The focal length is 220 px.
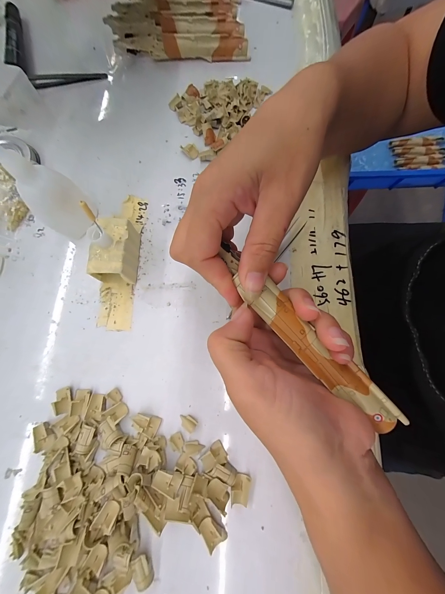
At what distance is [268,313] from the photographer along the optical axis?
0.437 ft

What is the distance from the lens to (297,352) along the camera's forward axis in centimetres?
13.0

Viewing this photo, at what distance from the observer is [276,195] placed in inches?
4.32

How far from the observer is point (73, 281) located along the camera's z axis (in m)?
0.215

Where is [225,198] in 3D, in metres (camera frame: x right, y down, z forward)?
(0.001, -0.049, 0.110)

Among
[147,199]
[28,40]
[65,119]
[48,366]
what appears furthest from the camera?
[28,40]

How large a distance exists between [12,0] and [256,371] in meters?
0.618

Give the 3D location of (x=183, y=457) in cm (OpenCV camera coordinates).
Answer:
(-3.1, 12.6, 17.4)

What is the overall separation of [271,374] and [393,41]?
283 mm

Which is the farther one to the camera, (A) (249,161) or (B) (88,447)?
(B) (88,447)

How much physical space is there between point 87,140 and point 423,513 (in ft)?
2.098

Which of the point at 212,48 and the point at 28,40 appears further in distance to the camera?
the point at 28,40

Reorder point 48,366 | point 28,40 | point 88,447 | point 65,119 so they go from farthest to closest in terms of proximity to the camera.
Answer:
1. point 28,40
2. point 65,119
3. point 48,366
4. point 88,447

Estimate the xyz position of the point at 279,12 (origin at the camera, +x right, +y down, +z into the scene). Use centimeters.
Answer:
(7.9, -39.1, 30.4)

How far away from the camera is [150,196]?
23.8 cm

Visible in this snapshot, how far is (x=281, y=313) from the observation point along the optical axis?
0.133 metres

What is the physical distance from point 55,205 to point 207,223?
170mm

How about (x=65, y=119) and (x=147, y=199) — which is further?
(x=65, y=119)

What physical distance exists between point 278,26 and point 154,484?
0.544m

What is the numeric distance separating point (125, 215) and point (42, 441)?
212 millimetres

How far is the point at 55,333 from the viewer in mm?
203

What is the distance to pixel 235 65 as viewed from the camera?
29.0cm

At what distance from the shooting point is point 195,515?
0.161m
